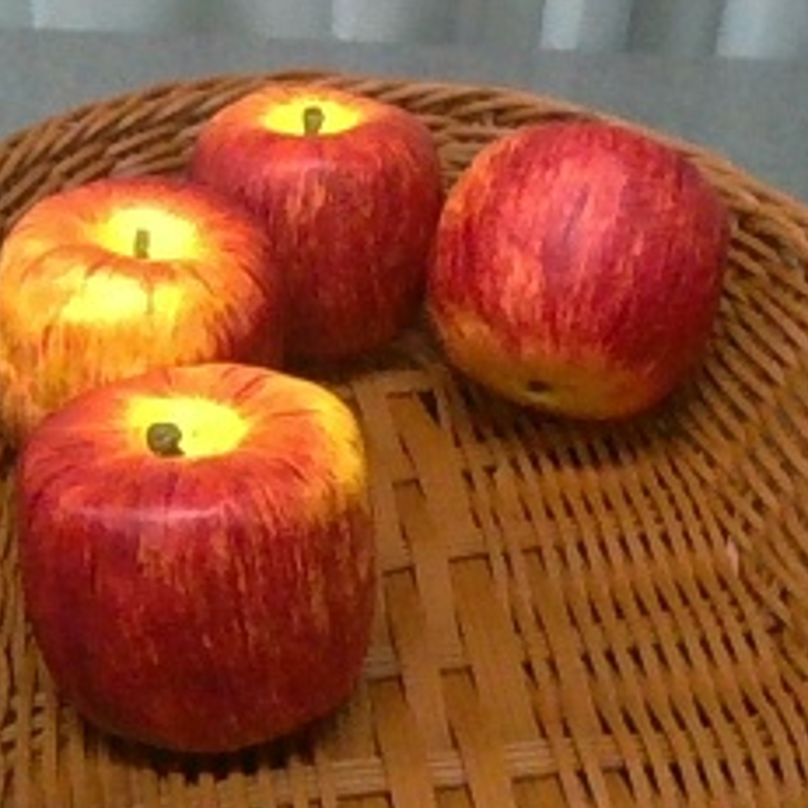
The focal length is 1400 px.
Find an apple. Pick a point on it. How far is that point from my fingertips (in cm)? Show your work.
Where the fingertips would meet: at (373, 585), depth ≈ 10.2 cm
Apple: at (194, 498), depth ≈ 23.6 cm
Forward = object depth - fingertip depth = 23.6 - 10.2 = 13.4 cm
Right of the fingertips ≈ -1.8 cm
Down from the fingertips ≈ 1.4 cm
Total distance = √(forward² + right² + down²) = √(13.4² + (-1.8)² + 1.4²) = 13.6 cm
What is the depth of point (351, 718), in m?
0.275
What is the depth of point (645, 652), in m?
0.294
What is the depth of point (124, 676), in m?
0.242
